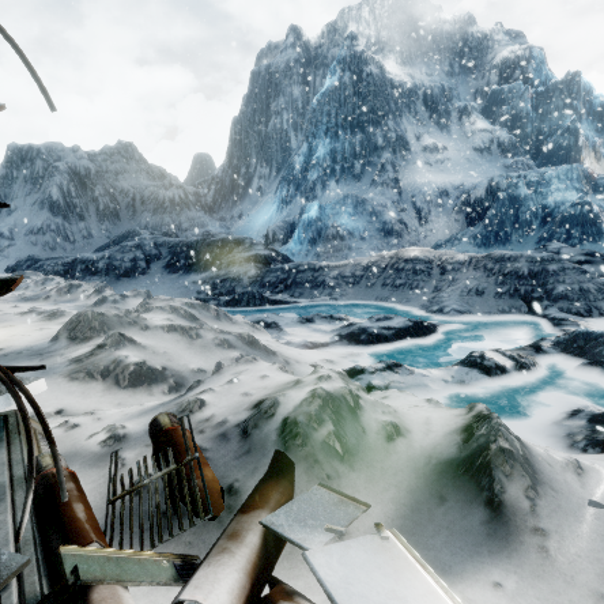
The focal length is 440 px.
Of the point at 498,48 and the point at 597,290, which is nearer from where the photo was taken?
the point at 597,290

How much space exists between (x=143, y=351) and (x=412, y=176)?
108 feet

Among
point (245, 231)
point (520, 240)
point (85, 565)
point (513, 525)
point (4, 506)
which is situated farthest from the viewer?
point (245, 231)

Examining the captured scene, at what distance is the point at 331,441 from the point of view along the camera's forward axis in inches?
122

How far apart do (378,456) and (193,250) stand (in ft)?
64.2

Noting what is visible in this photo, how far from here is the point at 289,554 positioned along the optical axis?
2351 mm

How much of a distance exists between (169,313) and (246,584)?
24.4ft

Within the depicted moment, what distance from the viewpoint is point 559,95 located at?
132ft

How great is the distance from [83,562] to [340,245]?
2498 cm

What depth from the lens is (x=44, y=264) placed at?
27.0 meters

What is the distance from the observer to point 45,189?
1314 inches

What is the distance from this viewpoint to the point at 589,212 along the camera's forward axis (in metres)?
23.4

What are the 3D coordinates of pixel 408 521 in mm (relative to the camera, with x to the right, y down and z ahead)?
(621, 1299, 2651)

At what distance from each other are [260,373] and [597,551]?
2.82m

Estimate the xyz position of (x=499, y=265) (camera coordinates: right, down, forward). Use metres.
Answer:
(5.98, -1.11, 13.86)

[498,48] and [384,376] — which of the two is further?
[498,48]

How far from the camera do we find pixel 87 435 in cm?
351

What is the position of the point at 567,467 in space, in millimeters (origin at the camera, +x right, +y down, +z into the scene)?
(1718, 1075, 3007)

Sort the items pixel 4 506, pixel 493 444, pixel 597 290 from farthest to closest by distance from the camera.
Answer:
pixel 597 290 → pixel 493 444 → pixel 4 506

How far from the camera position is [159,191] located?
120 feet

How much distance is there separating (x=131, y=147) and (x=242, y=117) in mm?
14564

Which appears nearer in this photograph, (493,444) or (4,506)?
(4,506)

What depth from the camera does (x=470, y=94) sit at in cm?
4550
